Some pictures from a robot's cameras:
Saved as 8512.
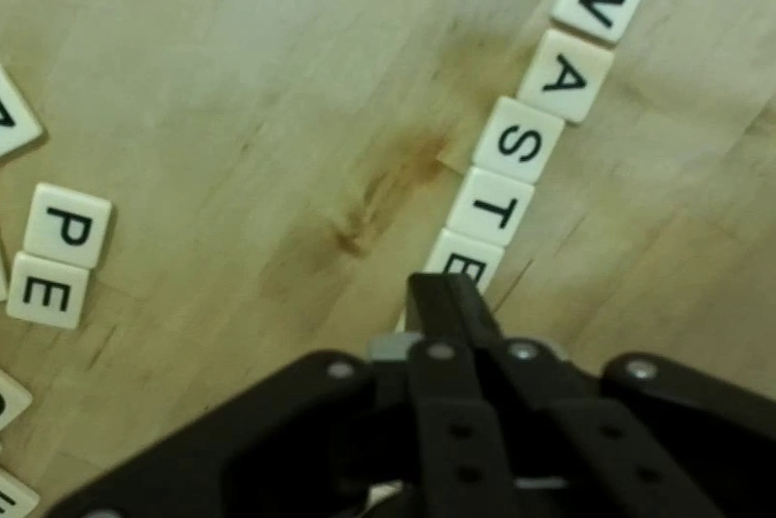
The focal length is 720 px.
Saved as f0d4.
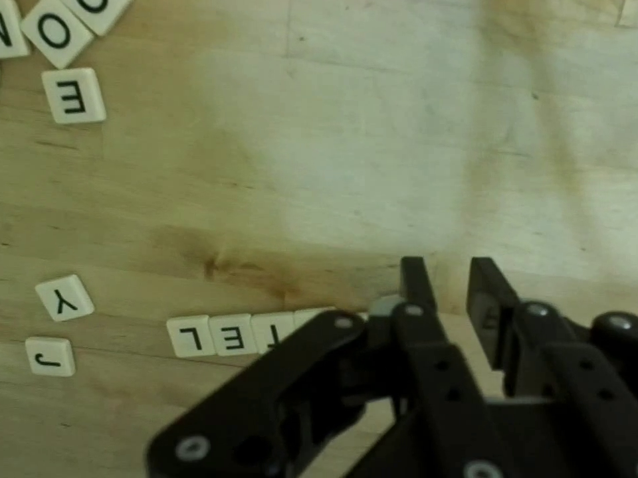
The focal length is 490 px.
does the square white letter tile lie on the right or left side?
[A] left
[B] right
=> [A]
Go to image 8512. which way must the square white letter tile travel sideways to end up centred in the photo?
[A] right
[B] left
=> [B]
